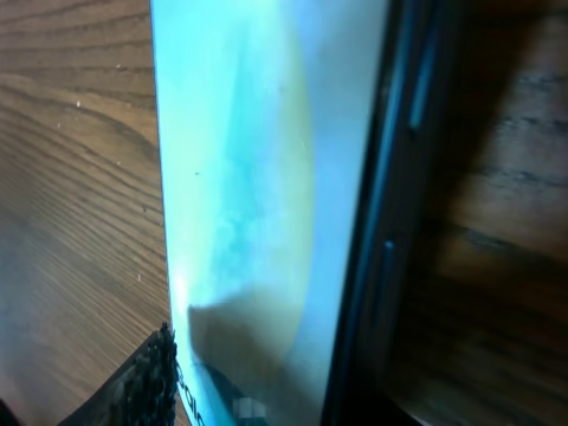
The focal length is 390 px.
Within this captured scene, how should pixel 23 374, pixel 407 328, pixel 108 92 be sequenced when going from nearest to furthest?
pixel 407 328 < pixel 108 92 < pixel 23 374

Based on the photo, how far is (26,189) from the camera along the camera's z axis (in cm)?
17.8

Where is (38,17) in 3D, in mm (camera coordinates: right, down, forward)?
(-85, -68, 125)

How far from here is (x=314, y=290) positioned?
6.7 cm

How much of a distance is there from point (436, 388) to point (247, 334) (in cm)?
4.1

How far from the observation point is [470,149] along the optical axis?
0.066m

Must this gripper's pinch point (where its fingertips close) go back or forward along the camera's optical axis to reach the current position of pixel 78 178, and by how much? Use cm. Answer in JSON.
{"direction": "forward", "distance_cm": 4.9}

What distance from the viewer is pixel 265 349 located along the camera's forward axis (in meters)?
0.078

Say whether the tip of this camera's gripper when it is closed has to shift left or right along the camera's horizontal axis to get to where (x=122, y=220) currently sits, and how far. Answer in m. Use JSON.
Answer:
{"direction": "left", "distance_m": 0.050}

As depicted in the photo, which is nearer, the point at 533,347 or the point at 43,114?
the point at 533,347

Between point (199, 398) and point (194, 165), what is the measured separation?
0.062m

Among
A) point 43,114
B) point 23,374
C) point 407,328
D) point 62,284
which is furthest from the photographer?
point 23,374

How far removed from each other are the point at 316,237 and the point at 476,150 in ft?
0.097

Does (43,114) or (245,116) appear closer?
(245,116)

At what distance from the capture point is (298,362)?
0.073m

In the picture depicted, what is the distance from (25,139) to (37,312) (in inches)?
4.95

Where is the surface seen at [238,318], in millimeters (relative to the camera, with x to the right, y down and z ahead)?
(-10, 23, 82)

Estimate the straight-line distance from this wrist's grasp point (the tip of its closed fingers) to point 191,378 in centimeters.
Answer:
2.0

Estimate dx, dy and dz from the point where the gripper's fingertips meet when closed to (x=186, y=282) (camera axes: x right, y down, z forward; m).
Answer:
(-0.016, -0.017, 0.001)

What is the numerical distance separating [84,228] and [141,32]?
9.0 centimetres

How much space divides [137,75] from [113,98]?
0.052 ft

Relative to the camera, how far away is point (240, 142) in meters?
0.071

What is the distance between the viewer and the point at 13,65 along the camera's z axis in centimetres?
14.6

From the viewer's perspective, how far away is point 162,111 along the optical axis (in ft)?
0.285

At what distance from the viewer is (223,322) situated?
0.283ft

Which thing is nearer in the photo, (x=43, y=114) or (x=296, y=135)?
(x=296, y=135)

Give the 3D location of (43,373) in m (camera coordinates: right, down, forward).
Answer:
(-0.178, 0.119, 0.268)
